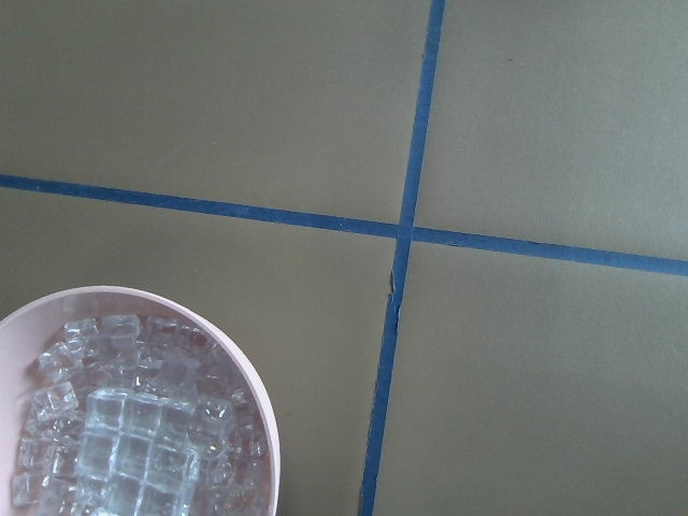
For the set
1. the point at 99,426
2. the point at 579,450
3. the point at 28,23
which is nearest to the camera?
the point at 99,426

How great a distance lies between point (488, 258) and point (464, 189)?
2.04 inches

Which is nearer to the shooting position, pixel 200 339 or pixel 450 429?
pixel 200 339

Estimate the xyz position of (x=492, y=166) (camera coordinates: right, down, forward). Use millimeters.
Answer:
(105, -65, 356)

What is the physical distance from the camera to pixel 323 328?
35.8 cm

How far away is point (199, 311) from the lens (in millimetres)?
370

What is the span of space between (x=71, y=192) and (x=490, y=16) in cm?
34.7

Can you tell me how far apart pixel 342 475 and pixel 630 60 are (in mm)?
357

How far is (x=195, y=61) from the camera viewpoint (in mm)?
388

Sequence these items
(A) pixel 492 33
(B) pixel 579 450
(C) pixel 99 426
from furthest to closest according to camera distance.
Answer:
(A) pixel 492 33, (B) pixel 579 450, (C) pixel 99 426

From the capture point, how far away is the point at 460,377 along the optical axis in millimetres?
345

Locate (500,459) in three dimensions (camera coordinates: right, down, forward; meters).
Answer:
(0.105, 0.138, 0.337)

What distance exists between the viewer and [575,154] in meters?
0.350

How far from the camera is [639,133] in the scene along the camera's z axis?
0.346 meters

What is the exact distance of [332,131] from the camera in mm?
371

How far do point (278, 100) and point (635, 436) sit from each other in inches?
13.57

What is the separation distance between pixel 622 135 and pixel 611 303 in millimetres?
118

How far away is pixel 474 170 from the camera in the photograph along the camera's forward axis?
1.170ft

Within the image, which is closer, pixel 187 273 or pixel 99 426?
pixel 99 426

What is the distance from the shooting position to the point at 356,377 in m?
0.352

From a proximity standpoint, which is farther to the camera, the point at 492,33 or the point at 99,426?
the point at 492,33

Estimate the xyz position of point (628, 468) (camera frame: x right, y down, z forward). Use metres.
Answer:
(0.188, 0.141, 0.329)

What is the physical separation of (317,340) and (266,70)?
208 millimetres
